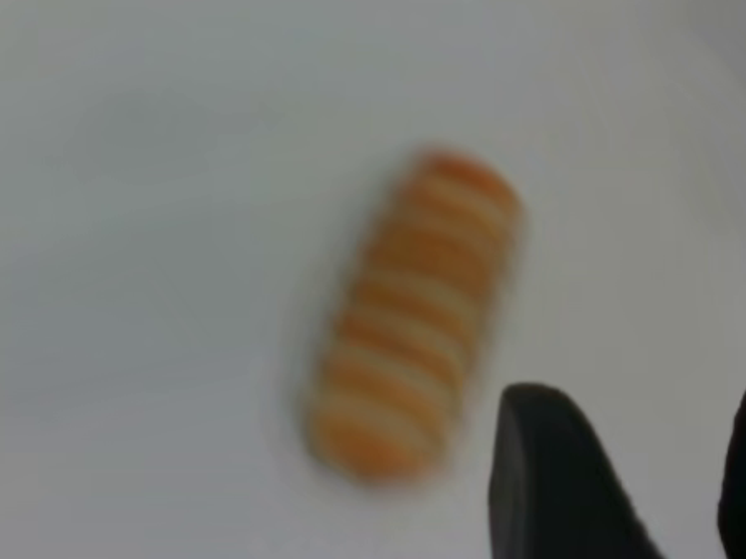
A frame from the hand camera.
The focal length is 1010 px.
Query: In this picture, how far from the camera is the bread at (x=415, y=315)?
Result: About 40.7 cm.
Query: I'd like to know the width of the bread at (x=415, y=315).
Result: It's about 6.2 cm across.
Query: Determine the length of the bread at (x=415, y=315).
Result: Around 14.7 cm long.
